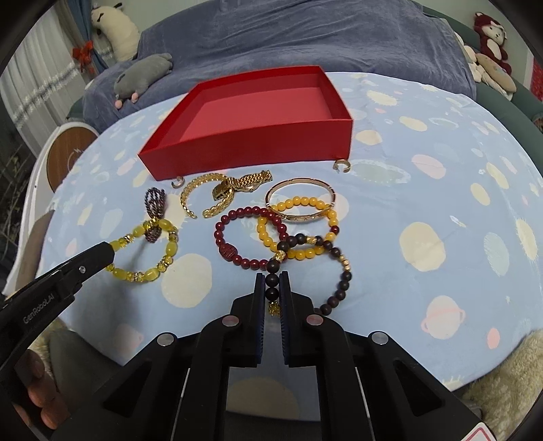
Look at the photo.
The image puts the spot at pixel <295, 376> at a depth of 4 inches.
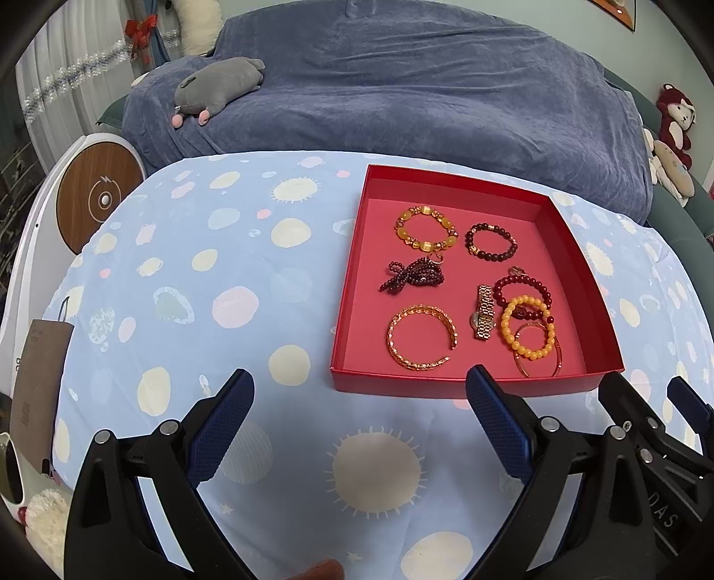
The image puts the spot at pixel <512, 383> at a depth of 6 inches.
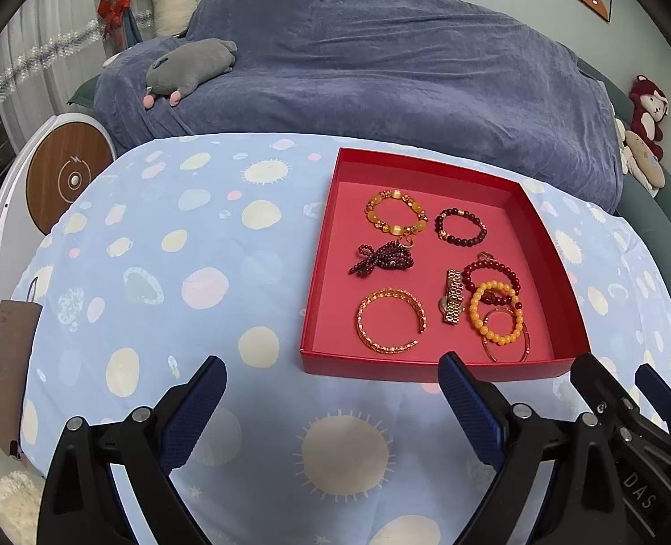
The image puts the spot at pixel <139, 247> at a depth of 10 inches.
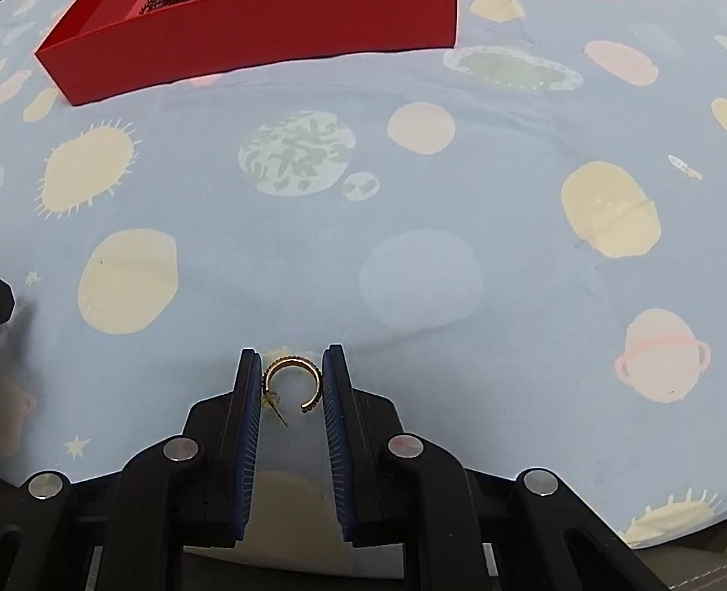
The image puts the spot at pixel <367, 555> at a depth of 5 inches.
